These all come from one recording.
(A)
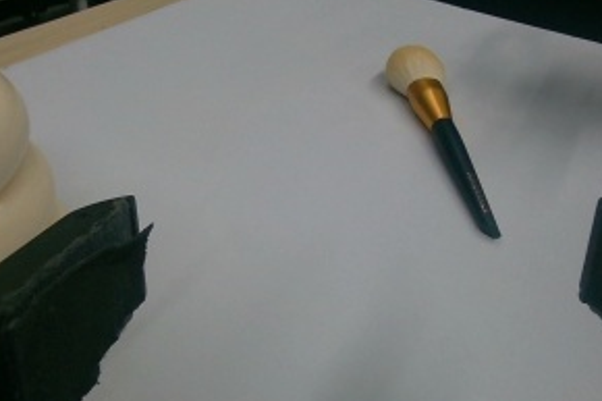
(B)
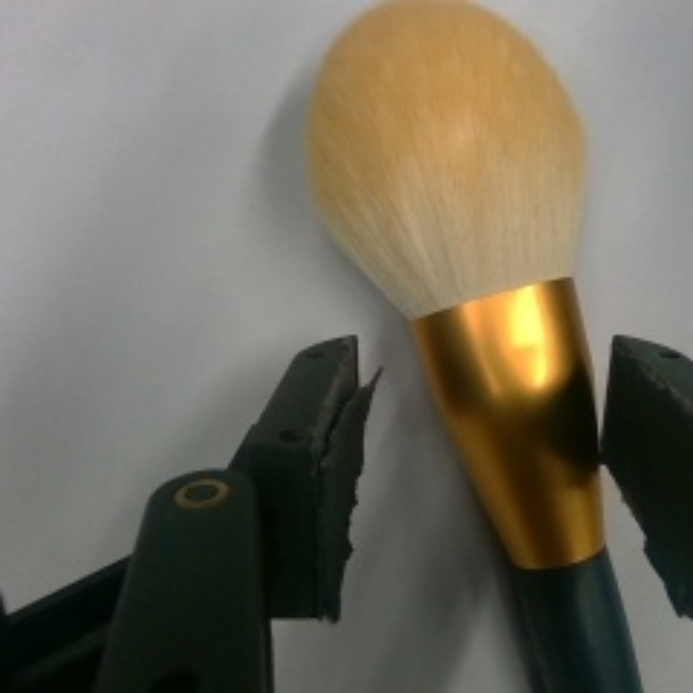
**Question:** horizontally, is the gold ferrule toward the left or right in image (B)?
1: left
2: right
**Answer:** 2

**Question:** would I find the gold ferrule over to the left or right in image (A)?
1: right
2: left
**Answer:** 1

